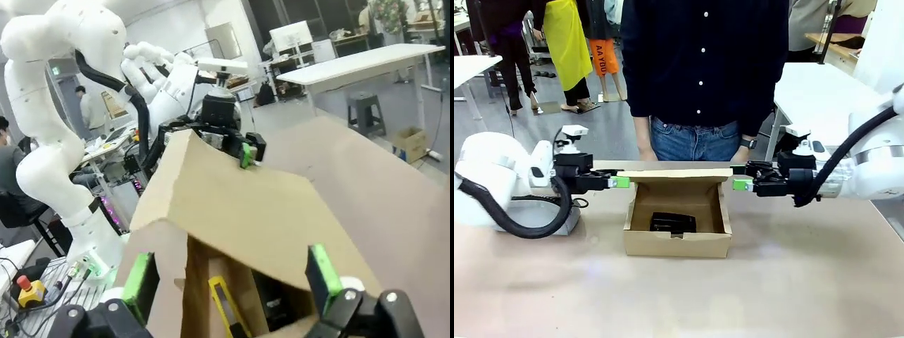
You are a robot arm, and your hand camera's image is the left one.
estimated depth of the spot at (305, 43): 14.5ft
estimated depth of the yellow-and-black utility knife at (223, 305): 1.1ft
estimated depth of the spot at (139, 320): 0.3ft
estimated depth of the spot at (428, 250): 1.0ft
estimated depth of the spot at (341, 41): 17.1ft
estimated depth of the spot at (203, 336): 0.9ft
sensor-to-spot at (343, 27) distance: 18.8ft
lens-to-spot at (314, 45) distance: 14.0ft
